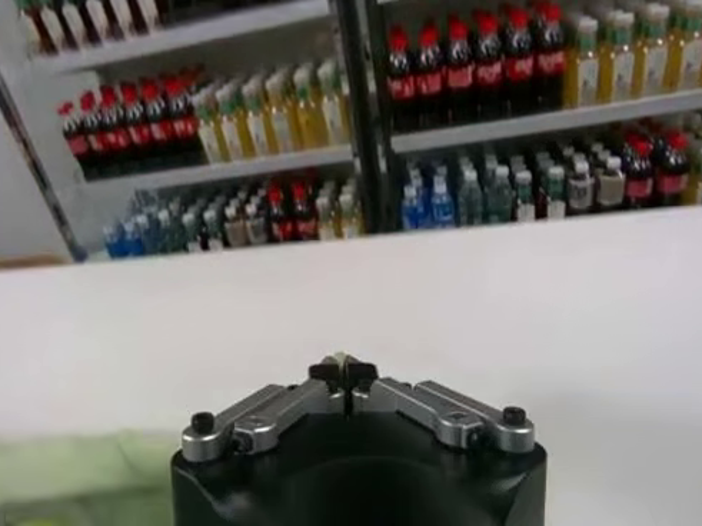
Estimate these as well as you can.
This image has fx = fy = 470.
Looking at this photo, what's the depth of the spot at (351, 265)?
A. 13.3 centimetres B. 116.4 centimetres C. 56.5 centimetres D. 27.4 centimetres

C

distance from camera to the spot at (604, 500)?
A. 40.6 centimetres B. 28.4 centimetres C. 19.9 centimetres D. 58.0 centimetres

B

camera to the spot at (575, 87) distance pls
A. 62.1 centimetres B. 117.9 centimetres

B

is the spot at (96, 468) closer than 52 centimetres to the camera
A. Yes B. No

A

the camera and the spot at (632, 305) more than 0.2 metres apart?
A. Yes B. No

A

